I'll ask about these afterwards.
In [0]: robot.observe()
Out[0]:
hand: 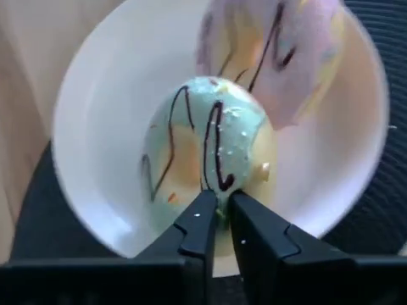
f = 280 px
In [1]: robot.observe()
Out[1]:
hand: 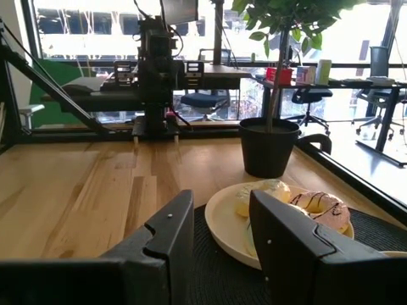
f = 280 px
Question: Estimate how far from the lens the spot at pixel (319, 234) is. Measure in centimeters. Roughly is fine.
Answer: Estimated at 7 cm.

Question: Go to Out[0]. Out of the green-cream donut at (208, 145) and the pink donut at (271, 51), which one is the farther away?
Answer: It's the pink donut.

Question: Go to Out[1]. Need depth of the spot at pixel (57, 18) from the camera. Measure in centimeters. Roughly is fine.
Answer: 309 cm.

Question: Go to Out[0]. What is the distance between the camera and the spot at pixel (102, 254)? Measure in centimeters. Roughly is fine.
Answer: The camera is 17 cm from the spot at pixel (102, 254).

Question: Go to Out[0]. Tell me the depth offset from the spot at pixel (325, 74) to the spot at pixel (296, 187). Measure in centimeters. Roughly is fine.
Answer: It's 3 cm deeper.

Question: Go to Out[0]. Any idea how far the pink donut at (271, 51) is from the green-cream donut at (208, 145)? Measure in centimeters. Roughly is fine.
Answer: About 6 cm.

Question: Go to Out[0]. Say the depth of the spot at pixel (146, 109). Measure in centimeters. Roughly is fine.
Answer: Depth: 19 cm.

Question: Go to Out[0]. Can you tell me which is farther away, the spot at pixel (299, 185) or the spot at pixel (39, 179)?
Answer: My answer is the spot at pixel (39, 179).

